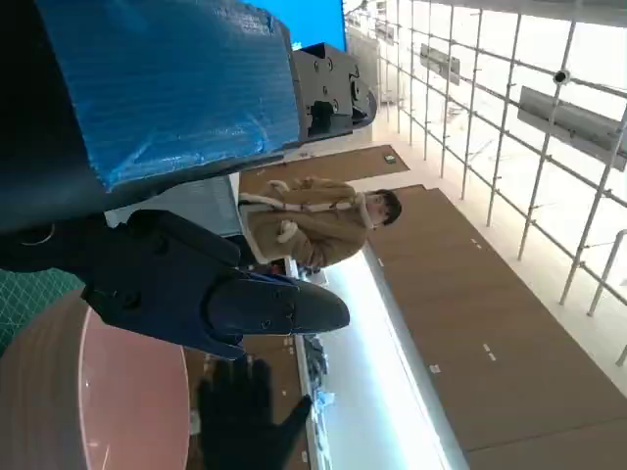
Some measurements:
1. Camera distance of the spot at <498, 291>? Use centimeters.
302.4 cm
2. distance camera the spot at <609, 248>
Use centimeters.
289.5 cm
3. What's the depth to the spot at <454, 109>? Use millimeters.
4503 mm
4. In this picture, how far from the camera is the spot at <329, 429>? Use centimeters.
249.9 cm
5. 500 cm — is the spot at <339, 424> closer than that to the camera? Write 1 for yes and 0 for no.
1
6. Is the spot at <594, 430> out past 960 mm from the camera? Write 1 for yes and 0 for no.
1
